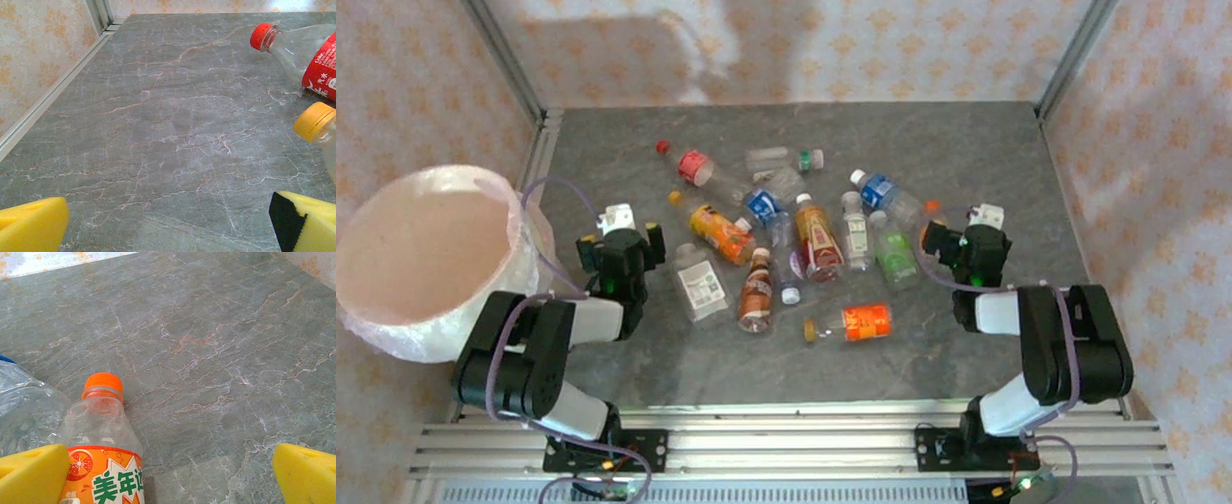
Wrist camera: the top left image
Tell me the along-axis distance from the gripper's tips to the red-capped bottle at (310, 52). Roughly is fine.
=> ~15 cm.
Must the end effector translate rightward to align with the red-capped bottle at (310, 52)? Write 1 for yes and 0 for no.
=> 1
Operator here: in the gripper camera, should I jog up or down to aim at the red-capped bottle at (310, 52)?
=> Up.
